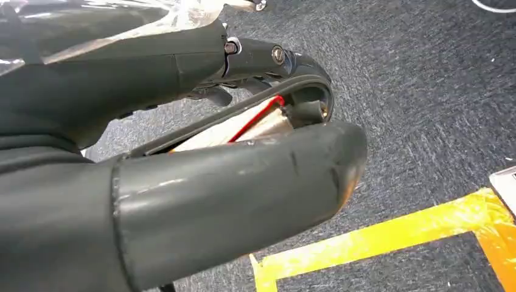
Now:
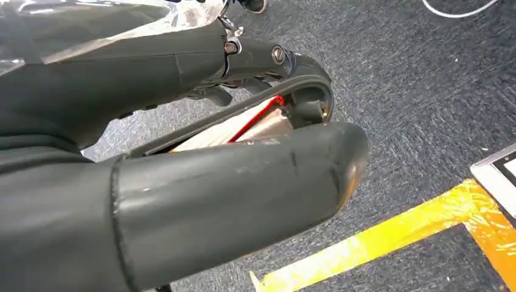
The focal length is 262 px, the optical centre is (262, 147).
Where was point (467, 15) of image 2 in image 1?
[512, 11]
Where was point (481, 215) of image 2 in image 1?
[493, 226]
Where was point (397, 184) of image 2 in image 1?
[409, 183]
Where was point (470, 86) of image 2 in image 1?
[503, 90]
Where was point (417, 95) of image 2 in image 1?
[444, 93]
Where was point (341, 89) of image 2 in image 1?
[363, 79]
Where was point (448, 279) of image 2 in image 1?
[449, 284]
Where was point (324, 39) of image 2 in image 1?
[351, 22]
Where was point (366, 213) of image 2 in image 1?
[372, 209]
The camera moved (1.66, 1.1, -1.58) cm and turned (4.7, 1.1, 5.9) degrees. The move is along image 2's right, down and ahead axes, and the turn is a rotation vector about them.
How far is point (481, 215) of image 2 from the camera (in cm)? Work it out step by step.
Match in image 1: (493, 226)
Lens distortion: small
Without the rotation = (493, 226) rotated by (-4.7, -1.1, -5.9) degrees = (498, 224)
Parallax in x = 498 - 481 = 17 px
Pixels from centre = 498 - 262 = 236 px
Depth = (focal length × move right - pixels from centre × move ahead) / parallax = (262 × 1.66 - 236 × (-1.58)) / 17 = (434.92 - (-372.88)) / 17 = 807.8 / 17 = 47.5 cm
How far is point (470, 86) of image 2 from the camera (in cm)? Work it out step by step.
Match in image 1: (503, 90)
Lens distortion: small
Without the rotation = (503, 90) rotated by (-4.7, -1.1, -5.9) degrees = (484, 90)
Parallax in x = 484 - 470 = 14 px
Pixels from centre = 484 - 262 = 222 px
Depth = (focal length × move right - pixels from centre × move ahead) / parallax = (262 × 1.66 - 222 × (-1.58)) / 14 = (434.92 - (-350.76)) / 14 = 785.68 / 14 = 56.1 cm
